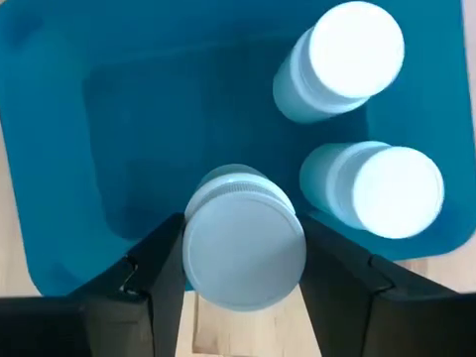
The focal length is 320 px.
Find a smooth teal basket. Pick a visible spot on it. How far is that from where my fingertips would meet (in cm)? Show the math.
Where the fingertips would meet: at (246, 232), depth ≈ 10.9 cm
Smooth teal basket: at (132, 78), depth ≈ 19.1 cm
Forward = object depth − fingertip depth = 19.1 − 10.9 = 8.2 cm
Right of the fingertips ≈ -6.0 cm
Down from the fingertips ≈ -7.7 cm
Straight-line distance = √(forward² + right² + down²) = √(8.2² + (-6.0)² + (-7.7)²) = 12.7 cm
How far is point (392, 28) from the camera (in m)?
0.118
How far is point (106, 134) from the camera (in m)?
0.193
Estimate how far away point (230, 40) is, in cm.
18.5
